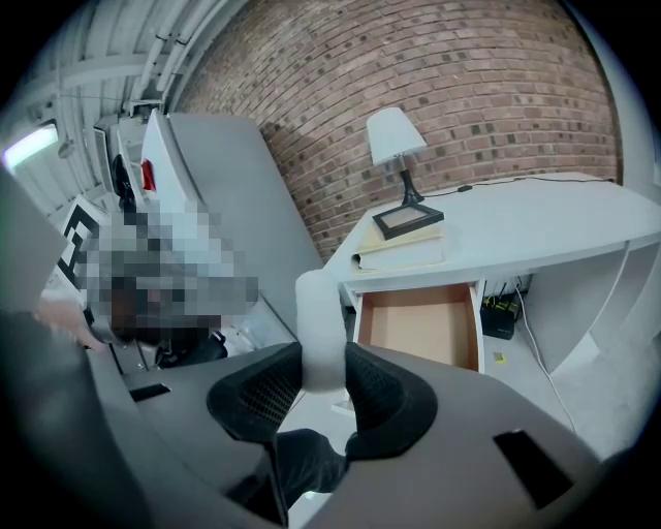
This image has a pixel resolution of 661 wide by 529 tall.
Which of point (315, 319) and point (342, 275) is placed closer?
point (315, 319)

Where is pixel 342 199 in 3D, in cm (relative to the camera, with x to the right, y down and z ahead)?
(7.4, -35.6, 81.3)

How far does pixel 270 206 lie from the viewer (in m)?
0.700

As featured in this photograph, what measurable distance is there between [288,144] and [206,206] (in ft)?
1.926

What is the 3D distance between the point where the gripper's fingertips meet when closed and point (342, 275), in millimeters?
216

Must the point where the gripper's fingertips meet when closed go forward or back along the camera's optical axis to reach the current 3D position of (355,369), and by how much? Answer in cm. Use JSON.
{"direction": "back", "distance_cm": 1.8}

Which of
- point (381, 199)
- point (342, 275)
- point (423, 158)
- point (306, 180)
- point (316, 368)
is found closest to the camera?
point (316, 368)

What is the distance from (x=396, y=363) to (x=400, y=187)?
0.795m

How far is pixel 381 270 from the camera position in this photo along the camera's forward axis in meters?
0.271

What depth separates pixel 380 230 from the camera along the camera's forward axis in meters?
0.314

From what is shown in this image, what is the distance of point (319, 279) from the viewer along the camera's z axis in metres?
0.121

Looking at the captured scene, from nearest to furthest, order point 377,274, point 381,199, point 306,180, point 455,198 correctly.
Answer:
1. point 377,274
2. point 455,198
3. point 381,199
4. point 306,180

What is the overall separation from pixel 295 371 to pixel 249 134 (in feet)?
3.225

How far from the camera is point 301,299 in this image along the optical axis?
11.9 cm

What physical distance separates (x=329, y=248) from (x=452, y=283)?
793 mm

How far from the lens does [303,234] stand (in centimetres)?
88.5

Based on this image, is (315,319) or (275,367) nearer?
(275,367)

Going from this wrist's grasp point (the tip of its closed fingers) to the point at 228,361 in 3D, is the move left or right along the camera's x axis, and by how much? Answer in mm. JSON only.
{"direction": "left", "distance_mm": 46}

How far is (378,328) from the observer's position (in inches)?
17.70

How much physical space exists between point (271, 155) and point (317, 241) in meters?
0.588

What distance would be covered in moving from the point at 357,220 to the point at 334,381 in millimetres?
832

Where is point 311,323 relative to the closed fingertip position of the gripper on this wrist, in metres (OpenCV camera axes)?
(-0.005, -0.011, 0.002)

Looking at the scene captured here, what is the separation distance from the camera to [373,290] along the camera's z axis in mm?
383

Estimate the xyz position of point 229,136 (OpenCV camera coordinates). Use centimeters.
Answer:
(-44.7, -58.1, 51.8)

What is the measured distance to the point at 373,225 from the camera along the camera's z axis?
1.193ft

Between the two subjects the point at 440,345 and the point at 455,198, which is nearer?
the point at 440,345

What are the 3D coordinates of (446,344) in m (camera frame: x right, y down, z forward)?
(0.304, 0.205, 0.323)
